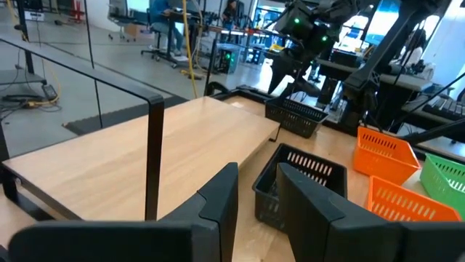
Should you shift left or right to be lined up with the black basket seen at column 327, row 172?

right

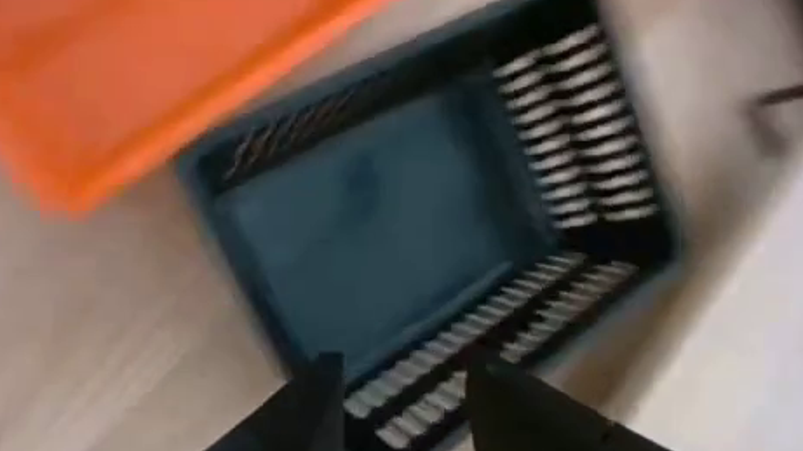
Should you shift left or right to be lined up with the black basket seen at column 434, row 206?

right

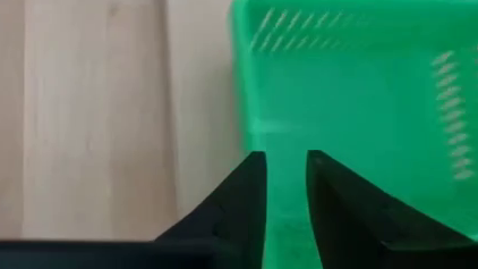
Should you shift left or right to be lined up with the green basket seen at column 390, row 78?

right

